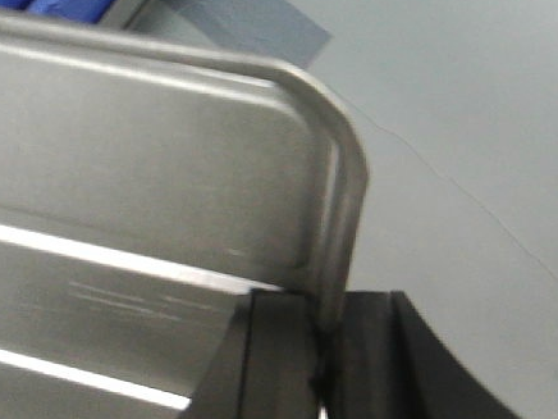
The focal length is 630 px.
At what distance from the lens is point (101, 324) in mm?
132

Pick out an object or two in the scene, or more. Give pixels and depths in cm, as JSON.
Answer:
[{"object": "tray", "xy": [99, 200], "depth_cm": 11.5}]

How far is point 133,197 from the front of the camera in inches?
4.69

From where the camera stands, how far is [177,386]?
138mm

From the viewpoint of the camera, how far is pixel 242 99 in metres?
0.108

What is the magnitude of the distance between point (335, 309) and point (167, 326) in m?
0.040

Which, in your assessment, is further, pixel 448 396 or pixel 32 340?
pixel 32 340

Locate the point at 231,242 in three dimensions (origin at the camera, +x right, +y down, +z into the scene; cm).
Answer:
(-0.9, 0.6, 11.9)

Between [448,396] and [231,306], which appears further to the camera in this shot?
[231,306]

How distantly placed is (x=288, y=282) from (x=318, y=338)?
1.8 centimetres

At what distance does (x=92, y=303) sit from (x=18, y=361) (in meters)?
0.029

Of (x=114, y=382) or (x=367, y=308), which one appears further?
(x=114, y=382)

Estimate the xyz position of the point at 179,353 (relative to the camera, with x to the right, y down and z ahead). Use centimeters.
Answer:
(-2.0, 2.9, 13.2)

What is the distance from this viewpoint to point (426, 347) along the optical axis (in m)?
0.091

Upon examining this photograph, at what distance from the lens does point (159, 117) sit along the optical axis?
4.43 inches

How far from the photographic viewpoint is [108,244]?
119 mm

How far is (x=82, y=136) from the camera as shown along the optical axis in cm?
11.6
